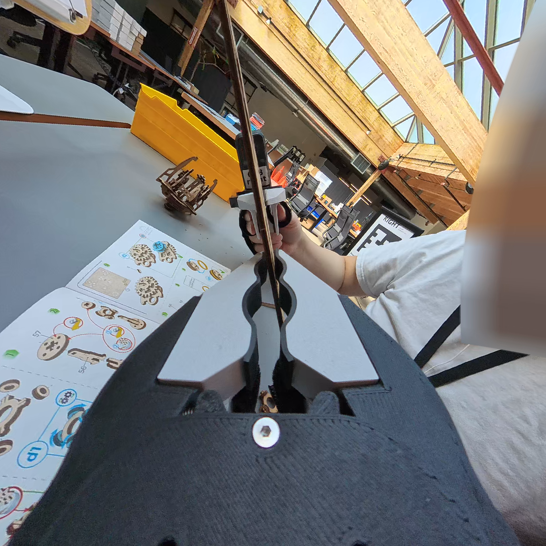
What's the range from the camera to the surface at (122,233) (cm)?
approximately 26.7 centimetres

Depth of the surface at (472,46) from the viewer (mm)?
approximately 3476 millimetres

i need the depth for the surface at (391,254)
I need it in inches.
approximately 18.7 inches

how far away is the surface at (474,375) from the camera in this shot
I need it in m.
approximately 0.301 metres

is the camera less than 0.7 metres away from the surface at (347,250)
nope

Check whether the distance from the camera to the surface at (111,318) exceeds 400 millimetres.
nope

